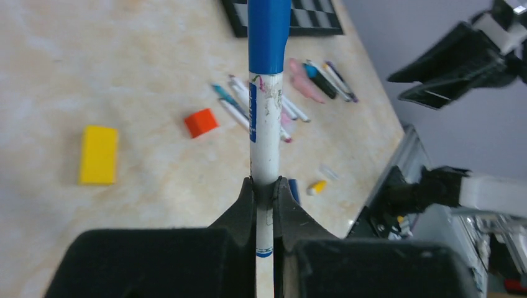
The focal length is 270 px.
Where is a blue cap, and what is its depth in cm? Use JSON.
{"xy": [270, 12], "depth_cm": 9.7}
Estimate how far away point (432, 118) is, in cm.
74.7
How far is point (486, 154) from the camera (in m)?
0.71
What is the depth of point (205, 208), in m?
0.31
